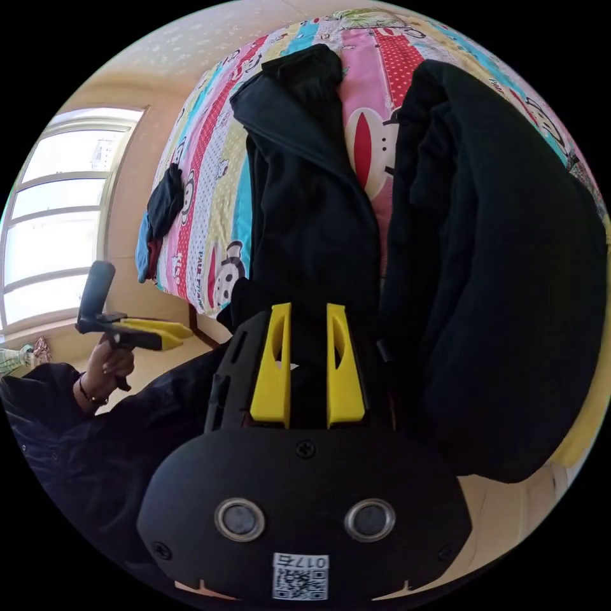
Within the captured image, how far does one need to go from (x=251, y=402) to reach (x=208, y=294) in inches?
16.99

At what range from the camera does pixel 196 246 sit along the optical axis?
0.436m

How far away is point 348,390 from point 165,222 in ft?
2.777

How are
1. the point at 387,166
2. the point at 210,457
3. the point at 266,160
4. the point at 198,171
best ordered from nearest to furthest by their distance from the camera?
1. the point at 210,457
2. the point at 387,166
3. the point at 266,160
4. the point at 198,171

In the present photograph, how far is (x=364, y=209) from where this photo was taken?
199mm

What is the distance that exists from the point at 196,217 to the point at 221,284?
0.859ft

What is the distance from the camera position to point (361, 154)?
193 mm

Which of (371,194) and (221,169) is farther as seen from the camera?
(221,169)

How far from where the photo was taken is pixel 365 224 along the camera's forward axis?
203 mm

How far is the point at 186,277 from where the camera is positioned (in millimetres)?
486

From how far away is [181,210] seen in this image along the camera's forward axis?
512 mm

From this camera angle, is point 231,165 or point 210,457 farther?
point 231,165

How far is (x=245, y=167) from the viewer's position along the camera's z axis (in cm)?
30.9

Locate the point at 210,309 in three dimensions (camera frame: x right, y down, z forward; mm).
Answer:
(-250, -5, 427)

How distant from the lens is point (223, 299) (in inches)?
15.19

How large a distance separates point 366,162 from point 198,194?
50.4 cm

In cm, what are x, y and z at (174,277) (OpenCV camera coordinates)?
(-48.8, -12.5, 54.7)

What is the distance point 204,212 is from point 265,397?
21.15 inches

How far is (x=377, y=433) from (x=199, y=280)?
519 millimetres

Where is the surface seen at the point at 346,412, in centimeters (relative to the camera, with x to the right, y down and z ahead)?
(1.5, 3.8, 6.0)

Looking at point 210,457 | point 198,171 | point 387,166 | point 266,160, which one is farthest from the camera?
point 198,171

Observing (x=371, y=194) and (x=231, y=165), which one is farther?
(x=231, y=165)

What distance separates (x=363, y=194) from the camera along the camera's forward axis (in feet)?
0.650
